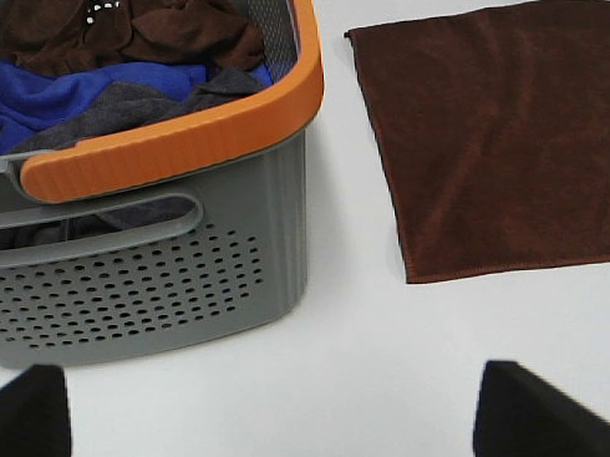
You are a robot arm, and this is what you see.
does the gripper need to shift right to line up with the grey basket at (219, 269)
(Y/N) N
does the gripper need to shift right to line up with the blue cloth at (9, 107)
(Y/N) N
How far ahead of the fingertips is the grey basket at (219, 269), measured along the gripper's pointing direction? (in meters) 0.226 meters
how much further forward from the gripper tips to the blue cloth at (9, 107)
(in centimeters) 36.3 centimeters
